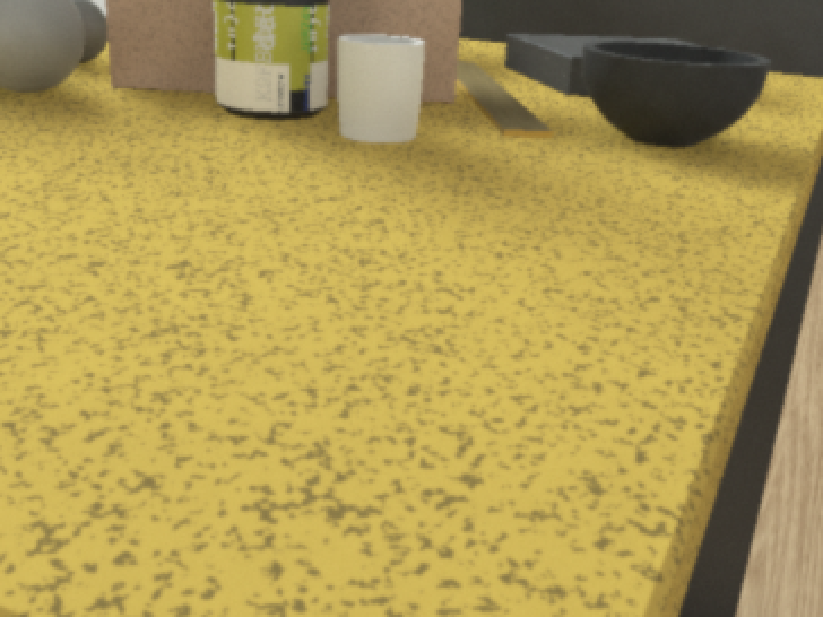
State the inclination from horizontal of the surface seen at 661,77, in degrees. 84°.
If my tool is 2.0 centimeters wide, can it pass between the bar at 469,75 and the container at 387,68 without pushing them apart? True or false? True.
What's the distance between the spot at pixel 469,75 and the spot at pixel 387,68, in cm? 20.4 centimeters.
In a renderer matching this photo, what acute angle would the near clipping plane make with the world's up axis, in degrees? 23°.
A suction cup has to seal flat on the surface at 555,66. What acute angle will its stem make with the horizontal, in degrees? 1°.
